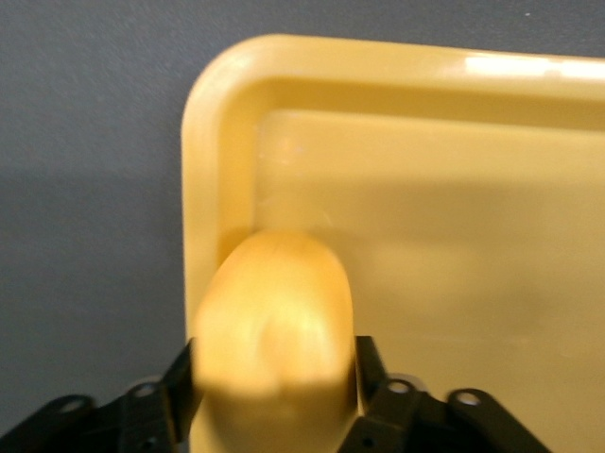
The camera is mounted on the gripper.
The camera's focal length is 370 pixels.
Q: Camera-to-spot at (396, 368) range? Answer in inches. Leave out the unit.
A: 7.7
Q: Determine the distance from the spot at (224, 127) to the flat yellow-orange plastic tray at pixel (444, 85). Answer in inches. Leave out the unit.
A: 3.3
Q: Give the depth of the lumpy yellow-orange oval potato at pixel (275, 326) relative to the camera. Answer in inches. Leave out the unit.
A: 4.6
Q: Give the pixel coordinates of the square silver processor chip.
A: Square silver processor chip not visible.
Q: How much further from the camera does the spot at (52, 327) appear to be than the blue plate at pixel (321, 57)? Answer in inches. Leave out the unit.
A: Not in frame.
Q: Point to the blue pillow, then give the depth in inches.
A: Not in frame.
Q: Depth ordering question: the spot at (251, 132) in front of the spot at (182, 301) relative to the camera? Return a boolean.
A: True
